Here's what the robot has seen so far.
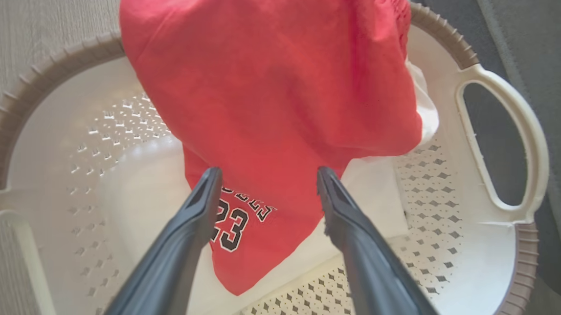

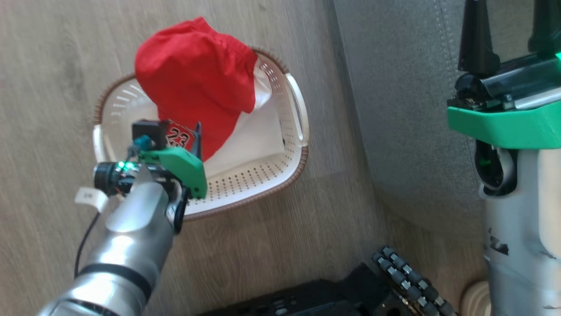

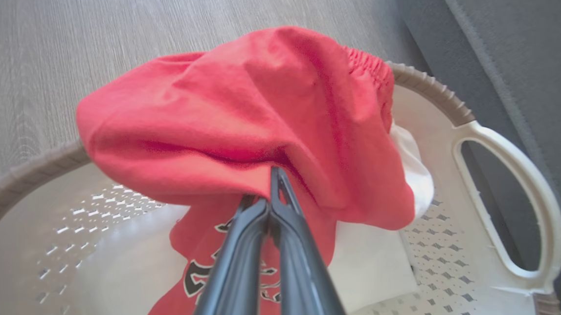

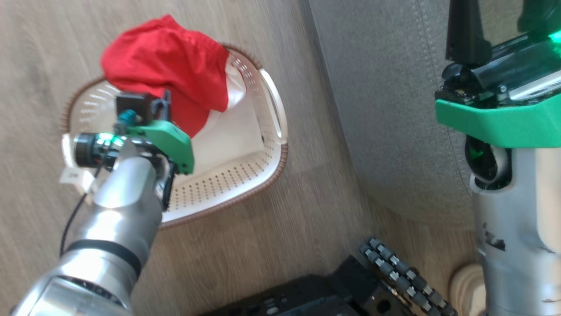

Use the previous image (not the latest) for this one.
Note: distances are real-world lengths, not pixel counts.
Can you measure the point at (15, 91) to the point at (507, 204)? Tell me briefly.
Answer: Close to 56.3cm.
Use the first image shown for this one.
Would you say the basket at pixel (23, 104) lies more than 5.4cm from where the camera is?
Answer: Yes
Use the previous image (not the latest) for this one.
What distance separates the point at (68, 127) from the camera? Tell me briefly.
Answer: 25.9cm or so.
